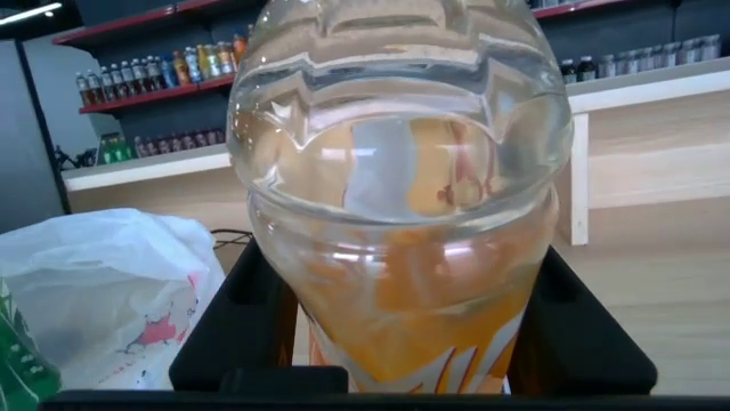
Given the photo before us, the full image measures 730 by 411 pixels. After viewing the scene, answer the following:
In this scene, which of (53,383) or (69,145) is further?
(69,145)

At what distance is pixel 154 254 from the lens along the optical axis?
44.0 centimetres

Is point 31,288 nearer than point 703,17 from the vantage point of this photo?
Yes

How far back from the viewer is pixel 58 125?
7.356ft

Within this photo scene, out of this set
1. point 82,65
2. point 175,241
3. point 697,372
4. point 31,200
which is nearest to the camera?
point 697,372

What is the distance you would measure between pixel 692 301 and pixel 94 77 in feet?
8.272

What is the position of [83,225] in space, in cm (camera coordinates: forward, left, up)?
(42.1, 31.8, -2.5)

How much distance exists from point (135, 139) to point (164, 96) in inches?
14.86

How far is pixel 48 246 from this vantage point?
39.6 centimetres

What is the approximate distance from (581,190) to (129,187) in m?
0.651

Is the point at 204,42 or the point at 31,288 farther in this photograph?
the point at 204,42

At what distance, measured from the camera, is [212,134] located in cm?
214.7

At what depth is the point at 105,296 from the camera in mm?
439

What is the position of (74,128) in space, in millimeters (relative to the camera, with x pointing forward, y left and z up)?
(2234, 1741, 450)

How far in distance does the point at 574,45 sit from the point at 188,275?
2.050 metres

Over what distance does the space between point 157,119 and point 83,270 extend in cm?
205.4

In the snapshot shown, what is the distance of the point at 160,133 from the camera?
2205 mm

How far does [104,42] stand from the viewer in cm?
212.2

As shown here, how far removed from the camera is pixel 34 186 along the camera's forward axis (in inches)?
21.86

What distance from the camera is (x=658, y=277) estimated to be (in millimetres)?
373

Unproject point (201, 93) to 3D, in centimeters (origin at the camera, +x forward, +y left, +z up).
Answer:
(209.4, 91.4, 61.9)

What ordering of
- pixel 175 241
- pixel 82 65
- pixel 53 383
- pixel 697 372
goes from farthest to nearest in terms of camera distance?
1. pixel 82 65
2. pixel 175 241
3. pixel 53 383
4. pixel 697 372

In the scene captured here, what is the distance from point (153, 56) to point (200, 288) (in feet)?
6.759
